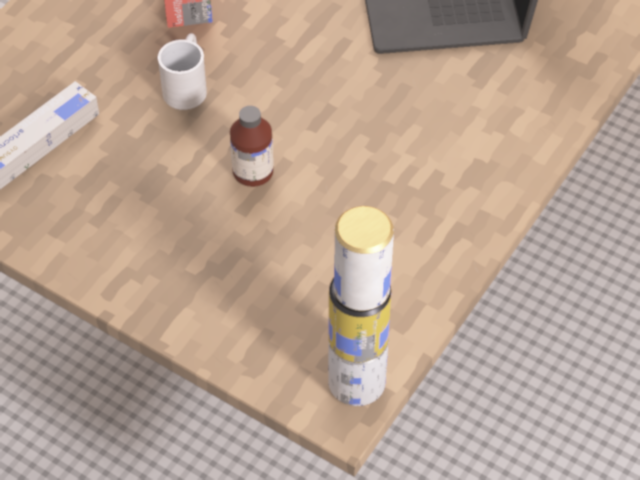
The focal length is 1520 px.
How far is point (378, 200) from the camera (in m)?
2.150
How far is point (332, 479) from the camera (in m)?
2.563
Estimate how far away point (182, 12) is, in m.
2.325
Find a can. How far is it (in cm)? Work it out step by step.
Pixel: (363, 257)
Edges: (334, 258), (391, 258)
Span in the image = 391 - 334 = 57 px
Real span ≈ 6.4 cm
Distance from the camera = focal length × real span / span in the image = 1520 × 6.4 / 57 = 170.7 cm
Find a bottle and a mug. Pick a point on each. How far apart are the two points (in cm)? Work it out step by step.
Bottle: at (251, 148), depth ≈ 209.5 cm
Mug: at (182, 73), depth ≈ 218.6 cm
Difference across the image ≈ 15.3 cm
Depth difference = 218.6 - 209.5 = 9.1 cm
Distance = √(difference across the image² + depth difference²) = √(15.3² + 9.1²) = 17.8 cm
